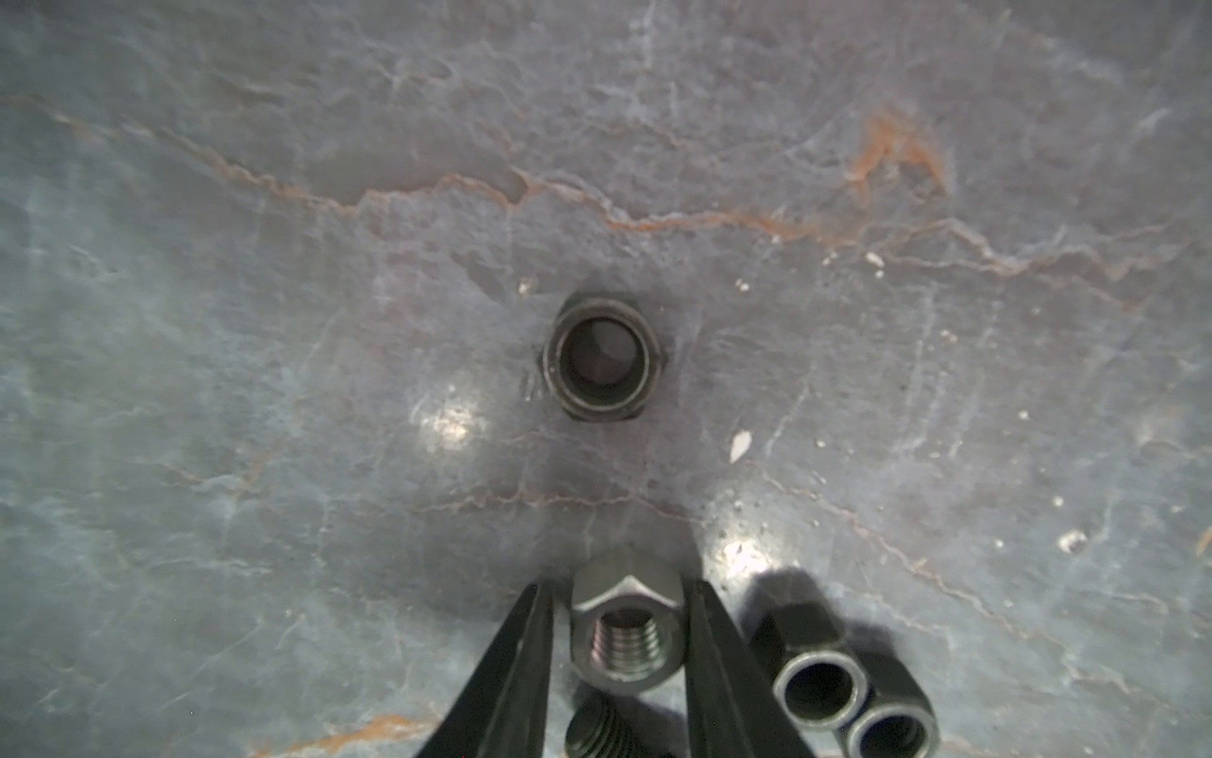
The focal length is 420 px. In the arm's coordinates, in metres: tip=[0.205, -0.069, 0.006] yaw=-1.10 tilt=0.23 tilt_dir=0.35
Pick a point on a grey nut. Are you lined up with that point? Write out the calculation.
Grey nut: pixel (627, 633)
Where the gripper would land: (610, 611)
Gap right in the picture: about 0.004 m
Gap up in the picture: about -0.005 m
Picture right, in the arm's axes = (cos(yaw), sin(yaw)) = (cos(-1.10), sin(-1.10)) = (0.454, -0.891)
Picture up, in the arm's axes = (-sin(yaw), cos(yaw)) = (0.891, 0.454)
Move = gap right * picture right + gap up * picture up = 0.004 * (0.454, -0.891) + (-0.005) * (0.891, 0.454) = (-0.003, -0.006) m
New position = tip + move = (0.205, -0.069) + (-0.003, -0.006) = (0.202, -0.075) m
Length of the move = sqrt((-0.003)^2 + (-0.006)^2) = 0.007 m
Lined up (within 0.02 m)? 0.007 < 0.02, so yes
